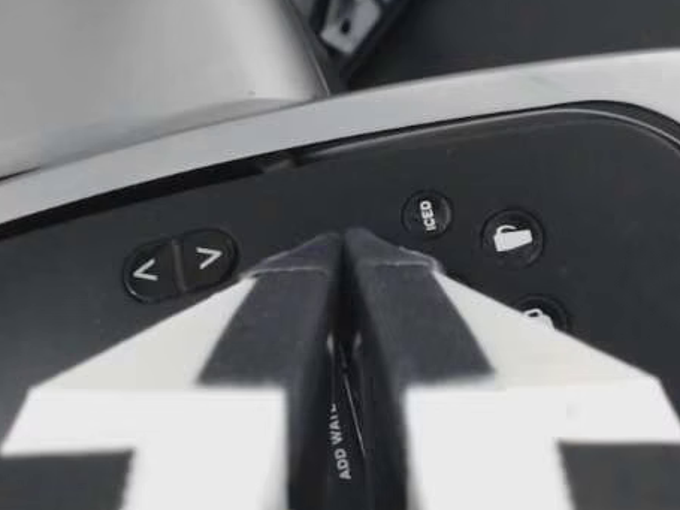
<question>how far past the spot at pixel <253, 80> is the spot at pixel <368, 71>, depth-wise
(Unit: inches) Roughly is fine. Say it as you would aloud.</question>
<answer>Twelve inches</answer>
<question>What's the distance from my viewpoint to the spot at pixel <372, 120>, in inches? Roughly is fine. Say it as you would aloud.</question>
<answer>Seven inches</answer>
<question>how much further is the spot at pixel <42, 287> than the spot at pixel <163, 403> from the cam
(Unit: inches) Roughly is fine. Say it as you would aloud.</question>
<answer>Four inches</answer>
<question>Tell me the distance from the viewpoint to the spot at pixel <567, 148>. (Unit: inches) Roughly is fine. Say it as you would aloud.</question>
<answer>Six inches</answer>
